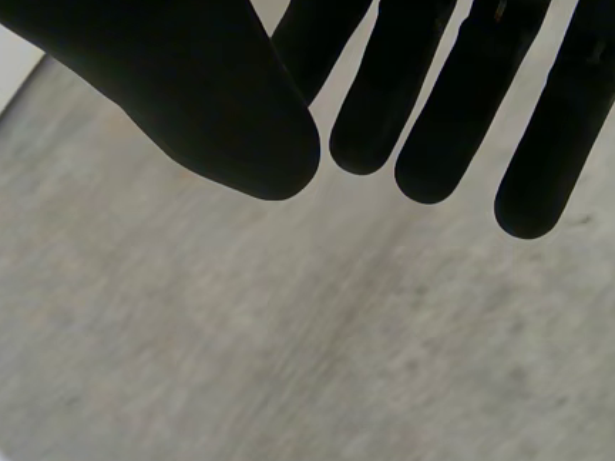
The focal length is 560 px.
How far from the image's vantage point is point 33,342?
73.0cm

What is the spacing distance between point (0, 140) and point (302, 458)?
628 millimetres

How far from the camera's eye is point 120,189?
2.455 feet

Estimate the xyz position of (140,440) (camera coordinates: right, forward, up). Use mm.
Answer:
(-186, 650, -236)

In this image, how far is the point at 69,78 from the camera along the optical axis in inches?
32.68

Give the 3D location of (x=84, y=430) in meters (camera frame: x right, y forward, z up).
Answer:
(-0.257, 0.676, -0.232)

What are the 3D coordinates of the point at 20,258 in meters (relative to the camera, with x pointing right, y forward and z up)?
(-0.378, 0.772, -0.036)

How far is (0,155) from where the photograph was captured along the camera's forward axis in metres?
0.84

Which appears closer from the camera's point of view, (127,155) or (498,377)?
(498,377)

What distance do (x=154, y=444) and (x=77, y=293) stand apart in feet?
0.71

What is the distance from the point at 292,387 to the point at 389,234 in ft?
0.64

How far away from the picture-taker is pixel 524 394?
1.694 ft

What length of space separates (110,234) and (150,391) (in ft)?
0.68

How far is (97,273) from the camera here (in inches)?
28.54

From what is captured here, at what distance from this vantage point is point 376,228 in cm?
61.9

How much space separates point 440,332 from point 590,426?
16.0 centimetres

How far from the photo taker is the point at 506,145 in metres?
0.59

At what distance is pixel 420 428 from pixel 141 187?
0.45 m

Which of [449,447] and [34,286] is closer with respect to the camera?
[449,447]

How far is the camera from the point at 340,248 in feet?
2.06
